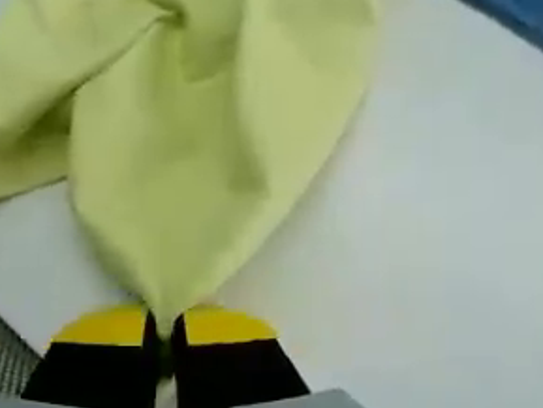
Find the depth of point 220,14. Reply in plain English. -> The scene depth at point 220,14 is 17.5 cm.
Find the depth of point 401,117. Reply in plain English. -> The scene depth at point 401,117 is 15.0 cm.
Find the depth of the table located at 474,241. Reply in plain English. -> The scene depth at the table located at 474,241 is 12.8 cm.
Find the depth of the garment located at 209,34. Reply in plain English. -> The scene depth at the garment located at 209,34 is 17.0 cm.
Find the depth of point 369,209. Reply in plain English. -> The scene depth at point 369,209 is 13.9 cm.
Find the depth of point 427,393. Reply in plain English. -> The scene depth at point 427,393 is 11.3 cm.
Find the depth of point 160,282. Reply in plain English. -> The image puts point 160,282 at a depth of 11.5 cm.
